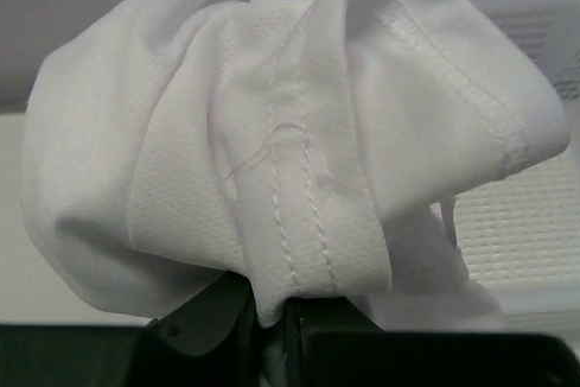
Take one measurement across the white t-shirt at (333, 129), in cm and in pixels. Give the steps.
Physical size: about 13.5 cm
Edge pixels: (22, 160), (562, 107)
Size in pixels = sqrt((562 - 22)^2 + (160 - 107)^2) = 543 px
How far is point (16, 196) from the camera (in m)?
0.578
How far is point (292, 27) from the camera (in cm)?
11.0
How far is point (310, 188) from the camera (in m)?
0.094
